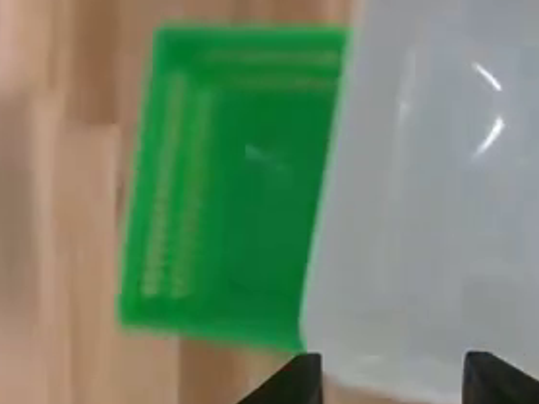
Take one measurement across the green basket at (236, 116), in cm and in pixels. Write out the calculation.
Actual size ≈ 15.3 cm
Edges: (205, 337), (250, 27)
Apparent size = sqrt((250 - 205)^2 + (337 - 27)^2) = 313 px
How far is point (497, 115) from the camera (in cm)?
28.0
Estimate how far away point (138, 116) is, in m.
0.377
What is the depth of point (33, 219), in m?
0.391
